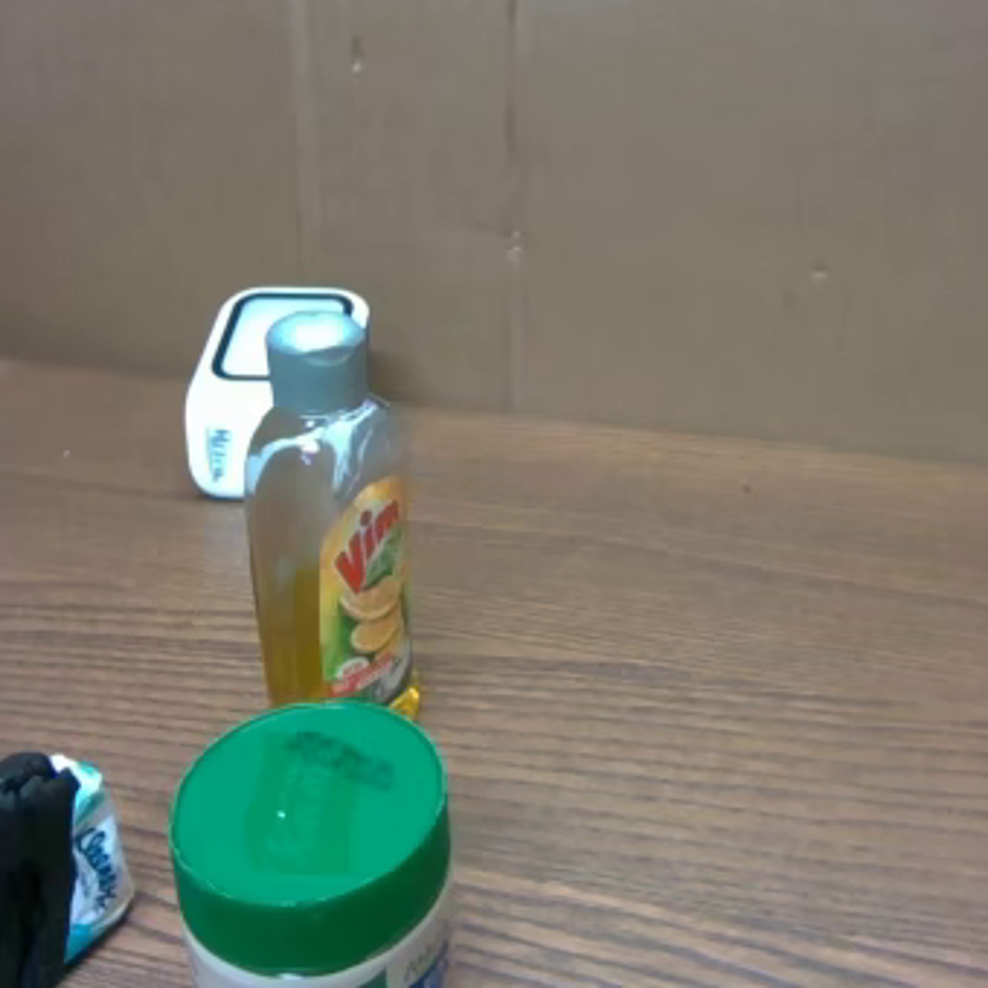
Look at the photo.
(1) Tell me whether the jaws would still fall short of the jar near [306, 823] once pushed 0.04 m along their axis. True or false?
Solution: True
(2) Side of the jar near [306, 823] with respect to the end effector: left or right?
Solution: Left
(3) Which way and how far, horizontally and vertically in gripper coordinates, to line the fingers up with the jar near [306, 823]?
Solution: 0.060 m left; 0.093 m down
